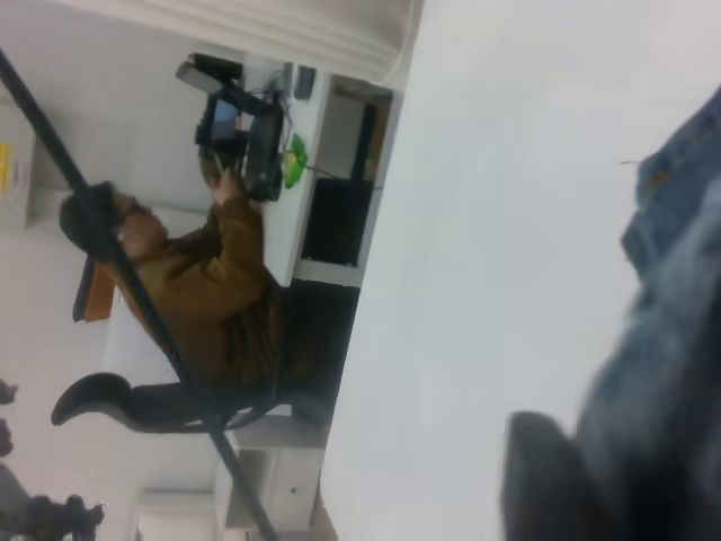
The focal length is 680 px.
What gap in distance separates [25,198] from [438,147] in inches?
105.86

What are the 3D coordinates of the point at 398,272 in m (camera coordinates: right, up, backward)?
(0.040, 0.004, -0.628)

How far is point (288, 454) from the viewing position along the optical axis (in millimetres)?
3023

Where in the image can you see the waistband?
(659, 417)

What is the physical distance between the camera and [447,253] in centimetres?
54.5

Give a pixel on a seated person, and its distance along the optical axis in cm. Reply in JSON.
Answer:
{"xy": [203, 294], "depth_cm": 178.2}

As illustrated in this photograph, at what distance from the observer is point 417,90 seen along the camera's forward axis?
2.098ft

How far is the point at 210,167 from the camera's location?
2166 millimetres

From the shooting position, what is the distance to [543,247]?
0.432 m

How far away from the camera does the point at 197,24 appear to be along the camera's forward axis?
2.478ft

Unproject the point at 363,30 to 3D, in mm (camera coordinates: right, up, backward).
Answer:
(9, 270, -756)

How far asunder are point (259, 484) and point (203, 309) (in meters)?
1.496

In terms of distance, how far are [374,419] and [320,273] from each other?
966mm

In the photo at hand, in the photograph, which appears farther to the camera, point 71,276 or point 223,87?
point 71,276

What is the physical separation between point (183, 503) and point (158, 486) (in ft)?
0.516

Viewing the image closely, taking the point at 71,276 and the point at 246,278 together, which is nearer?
the point at 246,278

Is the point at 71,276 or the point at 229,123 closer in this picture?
the point at 229,123

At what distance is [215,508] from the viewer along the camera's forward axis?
3.349 meters

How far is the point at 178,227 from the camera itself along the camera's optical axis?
121.42 inches
